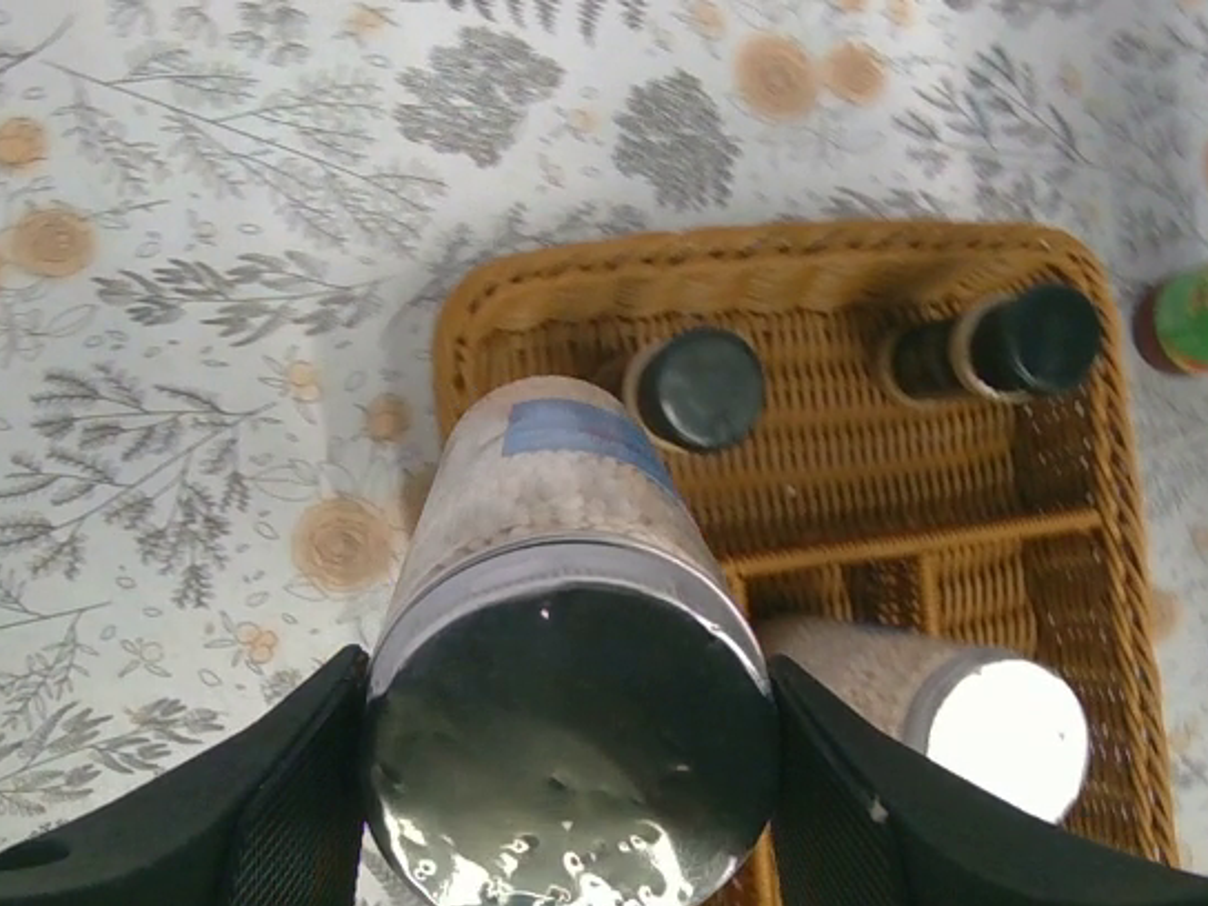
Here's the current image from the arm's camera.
The width of the black-lidded jar at [1011, 354] is 0.036 meters.
The camera is separated from the flowered table cover by 0.368 meters.
A string stretched from the black-lidded jar at [1011, 354] to the flowered table cover at [63, 243] would measure 0.358 meters.
